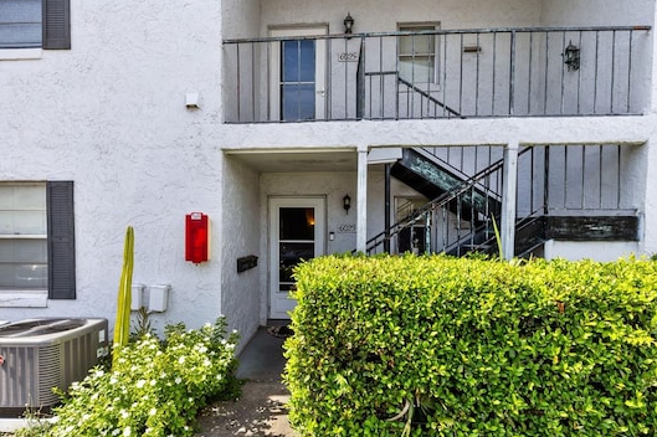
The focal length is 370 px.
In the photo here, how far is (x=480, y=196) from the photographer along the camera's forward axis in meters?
5.68

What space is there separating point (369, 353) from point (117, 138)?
3950 mm

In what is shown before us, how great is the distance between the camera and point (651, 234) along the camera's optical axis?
14.4 feet

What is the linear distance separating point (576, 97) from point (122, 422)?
278 inches

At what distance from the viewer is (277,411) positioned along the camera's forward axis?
12.3 feet

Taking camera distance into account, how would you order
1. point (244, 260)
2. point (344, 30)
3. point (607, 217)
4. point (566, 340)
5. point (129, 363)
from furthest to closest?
point (344, 30) → point (244, 260) → point (607, 217) → point (129, 363) → point (566, 340)

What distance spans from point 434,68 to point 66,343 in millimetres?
6794

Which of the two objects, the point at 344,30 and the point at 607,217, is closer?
the point at 607,217

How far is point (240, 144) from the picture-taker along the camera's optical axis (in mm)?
4548

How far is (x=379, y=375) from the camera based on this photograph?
9.14 ft

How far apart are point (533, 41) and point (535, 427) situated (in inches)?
255

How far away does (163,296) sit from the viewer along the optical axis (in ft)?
14.4

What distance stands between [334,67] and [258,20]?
1546 mm

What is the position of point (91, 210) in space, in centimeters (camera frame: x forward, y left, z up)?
(451, 296, 10)

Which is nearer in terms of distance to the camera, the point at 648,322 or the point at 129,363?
the point at 648,322

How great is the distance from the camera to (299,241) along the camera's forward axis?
6.86 m

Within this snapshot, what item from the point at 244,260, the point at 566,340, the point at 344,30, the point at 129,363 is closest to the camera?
the point at 566,340

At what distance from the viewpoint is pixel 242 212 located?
18.0 feet

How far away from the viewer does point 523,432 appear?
111 inches

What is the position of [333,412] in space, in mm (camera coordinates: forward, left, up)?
(2839, -35, -1525)

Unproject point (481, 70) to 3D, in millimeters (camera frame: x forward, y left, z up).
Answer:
(6781, -2660, 2585)

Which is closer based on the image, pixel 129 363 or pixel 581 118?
pixel 129 363

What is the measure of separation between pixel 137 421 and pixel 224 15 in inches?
179
